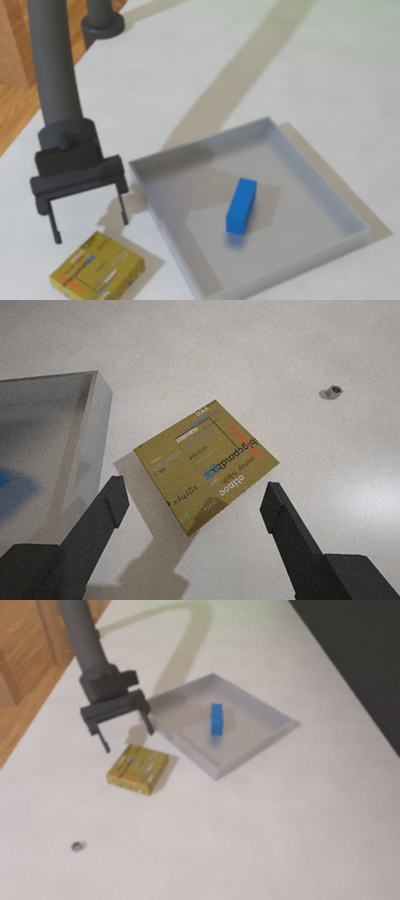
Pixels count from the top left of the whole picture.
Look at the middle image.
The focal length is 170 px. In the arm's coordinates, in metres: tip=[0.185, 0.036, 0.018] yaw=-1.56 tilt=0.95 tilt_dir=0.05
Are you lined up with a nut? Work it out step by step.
Nut: at (335, 390)
Going straight down, the gripper lands at: (196, 499)
Offset right in the picture ≈ 0.146 m
Offset up in the picture ≈ 0.123 m
Picture right, in the arm's axes = (cos(yaw), sin(yaw)) = (cos(-1.56), sin(-1.56)) = (0.011, -1.000)
Picture up, in the arm's axes = (-sin(yaw), cos(yaw)) = (1.000, 0.011)
Move = offset right * picture right + offset up * picture up = 0.146 * (0.011, -1.000) + 0.123 * (1.000, 0.011) = (0.125, -0.145) m
Goal = tip + move = (0.185, 0.036) + (0.125, -0.145) = (0.310, -0.109) m
Distance to move = sqrt(0.125^2 + (-0.145)^2) = 0.191 m
Lined up (within 0.02 m)? 0.191 >= 0.02, so no
